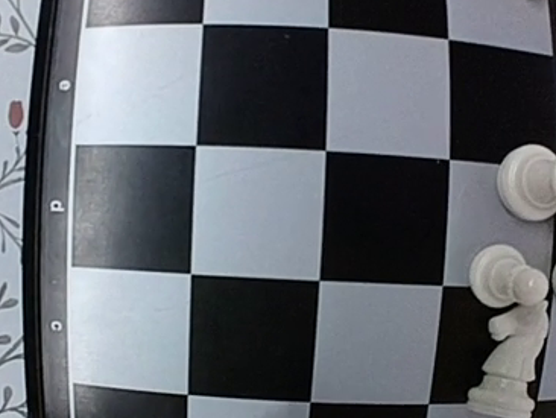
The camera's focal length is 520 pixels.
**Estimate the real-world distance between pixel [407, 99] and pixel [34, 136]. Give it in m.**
Approximately 0.096 metres

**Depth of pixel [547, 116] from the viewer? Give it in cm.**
Approximately 12.5 centimetres

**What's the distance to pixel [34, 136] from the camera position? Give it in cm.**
Approximately 12.5 centimetres

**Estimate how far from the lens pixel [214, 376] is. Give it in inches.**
Approximately 4.9 inches

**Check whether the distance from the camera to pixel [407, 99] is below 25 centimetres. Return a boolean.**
True

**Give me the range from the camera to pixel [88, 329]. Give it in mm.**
Approximately 124 millimetres

